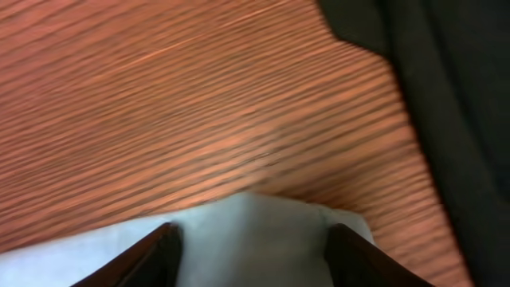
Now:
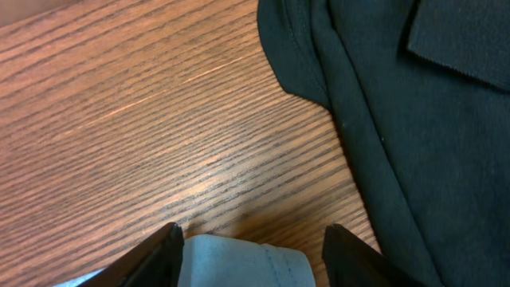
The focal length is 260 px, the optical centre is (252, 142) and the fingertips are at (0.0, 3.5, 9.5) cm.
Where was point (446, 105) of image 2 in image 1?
out of view
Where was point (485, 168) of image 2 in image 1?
out of view
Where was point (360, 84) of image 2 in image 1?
[433, 24]
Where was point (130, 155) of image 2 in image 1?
[161, 102]
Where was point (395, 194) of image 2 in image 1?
[471, 159]
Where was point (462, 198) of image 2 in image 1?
out of view
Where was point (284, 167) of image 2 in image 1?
[332, 121]
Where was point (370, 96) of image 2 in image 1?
[447, 37]
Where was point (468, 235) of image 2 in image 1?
out of view
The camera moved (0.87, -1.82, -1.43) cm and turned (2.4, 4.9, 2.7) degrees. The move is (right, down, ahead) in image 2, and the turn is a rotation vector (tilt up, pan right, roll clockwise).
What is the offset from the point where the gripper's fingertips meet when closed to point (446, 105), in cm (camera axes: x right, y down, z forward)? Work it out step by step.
In image 1: out of view, so can't triangulate
Depth ≈ 10.8 cm
Right of the camera ≈ 8.2 cm
Down from the camera ≈ -1.6 cm
Offset = (right, down, depth) - fingertips = (8.2, -1.6, 10.8) - (0.0, 3.5, 9.5) = (8.2, -5.1, 1.3) cm
Between the fingers? no
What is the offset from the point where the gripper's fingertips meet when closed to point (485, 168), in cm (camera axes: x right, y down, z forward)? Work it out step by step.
In image 1: out of view, so can't triangulate
Depth ≈ 10.1 cm
Right of the camera = (x - centre x) · depth / focal length = (485 - 252) · 10.1 / 260 = 9.1 cm
Down from the camera = (y - centre y) · depth / focal length = (168 - 142) · 10.1 / 260 = 1.0 cm
Offset = (right, down, depth) - fingertips = (9.1, 1.0, 10.1) - (0.0, 3.5, 9.5) = (9.1, -2.5, 0.6) cm
Between the fingers? no
